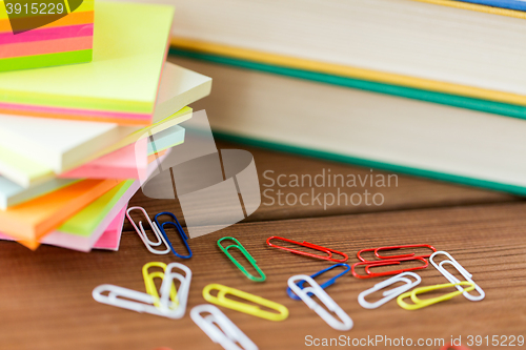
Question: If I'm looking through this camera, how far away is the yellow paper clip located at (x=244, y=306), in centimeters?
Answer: I'd say 20.0 centimeters.

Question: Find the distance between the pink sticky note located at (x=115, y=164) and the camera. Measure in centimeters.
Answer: 20.3 centimeters, roughly.

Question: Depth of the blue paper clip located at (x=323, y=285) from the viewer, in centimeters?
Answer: Close to 21.1 centimeters.

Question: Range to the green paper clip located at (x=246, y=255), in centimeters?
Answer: The green paper clip located at (x=246, y=255) sits about 22.1 centimeters away.

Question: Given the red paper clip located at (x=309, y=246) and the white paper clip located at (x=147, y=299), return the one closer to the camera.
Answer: The white paper clip is closest.

